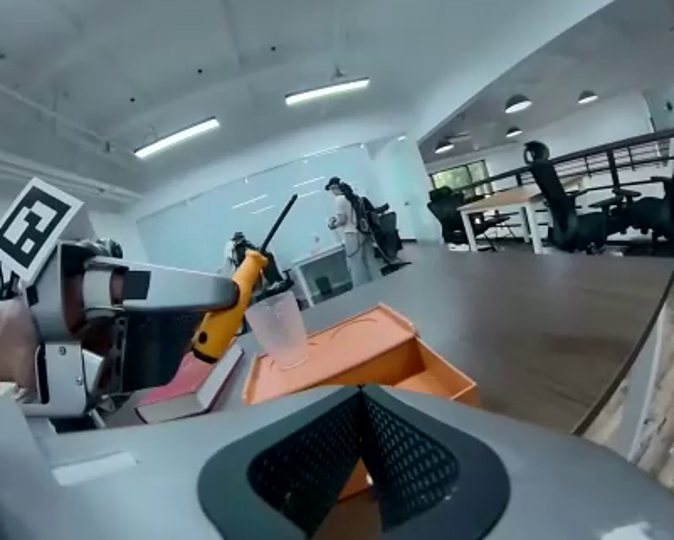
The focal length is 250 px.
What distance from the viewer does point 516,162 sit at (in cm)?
414.5

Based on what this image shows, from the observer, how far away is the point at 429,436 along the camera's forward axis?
6.1 centimetres

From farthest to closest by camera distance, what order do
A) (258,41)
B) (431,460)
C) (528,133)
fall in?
1. (528,133)
2. (258,41)
3. (431,460)

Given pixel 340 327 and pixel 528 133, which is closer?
pixel 340 327

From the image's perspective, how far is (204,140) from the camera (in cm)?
391.1

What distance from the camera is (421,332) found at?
0.454 meters

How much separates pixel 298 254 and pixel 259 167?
162.7 cm

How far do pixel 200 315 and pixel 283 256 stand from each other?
4199 millimetres

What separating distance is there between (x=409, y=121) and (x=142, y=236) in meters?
5.298

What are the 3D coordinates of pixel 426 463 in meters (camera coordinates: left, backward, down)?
(-0.024, -0.060, 0.056)

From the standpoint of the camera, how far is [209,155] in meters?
3.953

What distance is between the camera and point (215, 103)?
3.430m

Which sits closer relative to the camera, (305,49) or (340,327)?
(340,327)

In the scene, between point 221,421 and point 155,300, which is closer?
point 221,421

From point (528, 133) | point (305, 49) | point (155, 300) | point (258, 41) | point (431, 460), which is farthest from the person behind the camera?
point (528, 133)

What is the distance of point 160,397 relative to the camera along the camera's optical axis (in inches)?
17.44

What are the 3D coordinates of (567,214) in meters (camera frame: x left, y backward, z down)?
(-1.574, -1.322, -0.379)

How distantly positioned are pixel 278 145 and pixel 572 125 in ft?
16.844

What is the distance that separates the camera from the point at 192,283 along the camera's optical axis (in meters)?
0.167

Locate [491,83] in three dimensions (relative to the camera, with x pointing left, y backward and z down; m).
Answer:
(-1.757, -2.225, -2.194)

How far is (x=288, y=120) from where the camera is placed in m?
4.045

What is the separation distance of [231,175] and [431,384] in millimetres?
4556

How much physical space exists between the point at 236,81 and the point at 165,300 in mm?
4343
